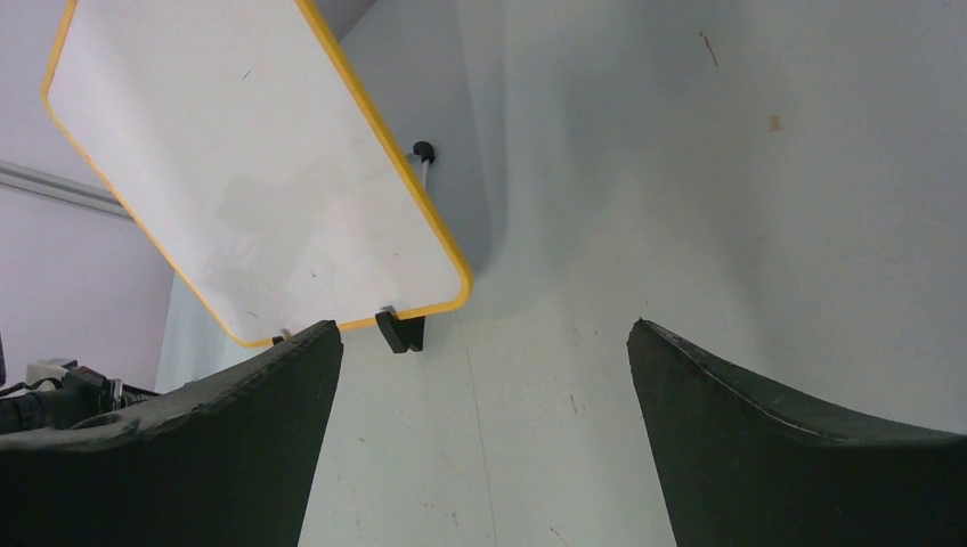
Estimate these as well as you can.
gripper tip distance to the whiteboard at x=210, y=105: 26.4 cm
